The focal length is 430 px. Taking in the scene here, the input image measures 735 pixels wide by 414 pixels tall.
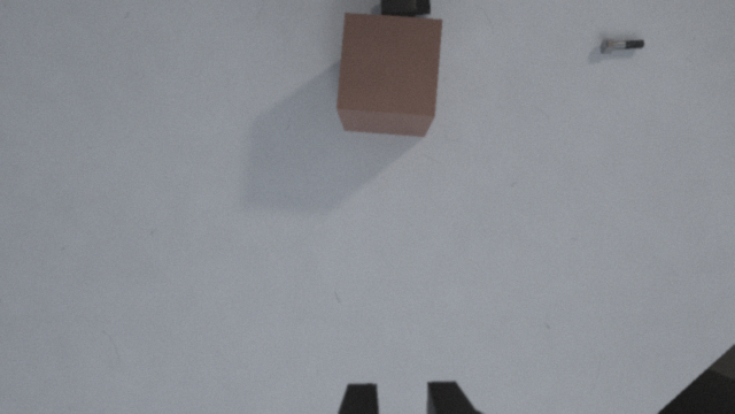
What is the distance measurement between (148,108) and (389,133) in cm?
17.3

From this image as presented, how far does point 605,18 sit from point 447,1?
0.11 m

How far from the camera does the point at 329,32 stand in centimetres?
30.9

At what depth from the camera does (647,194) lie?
298 millimetres

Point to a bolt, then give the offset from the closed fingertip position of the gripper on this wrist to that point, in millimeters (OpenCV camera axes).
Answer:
(620,45), offset (164, -157, 191)

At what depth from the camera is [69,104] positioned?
1.023ft

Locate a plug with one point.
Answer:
(405, 7)

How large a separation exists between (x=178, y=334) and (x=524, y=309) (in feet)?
0.78

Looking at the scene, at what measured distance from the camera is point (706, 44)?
0.30 metres

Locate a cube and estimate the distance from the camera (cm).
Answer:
[388, 74], 24.9 cm

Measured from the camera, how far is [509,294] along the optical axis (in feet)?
0.97

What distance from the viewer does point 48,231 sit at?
0.31 metres

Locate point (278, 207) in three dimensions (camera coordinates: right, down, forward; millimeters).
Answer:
(-62, 0, 304)

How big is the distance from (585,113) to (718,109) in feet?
0.30

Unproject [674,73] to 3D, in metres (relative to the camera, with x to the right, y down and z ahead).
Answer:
(0.213, -0.093, 0.301)

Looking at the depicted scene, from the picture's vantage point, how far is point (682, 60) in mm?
302

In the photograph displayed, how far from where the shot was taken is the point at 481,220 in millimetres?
300
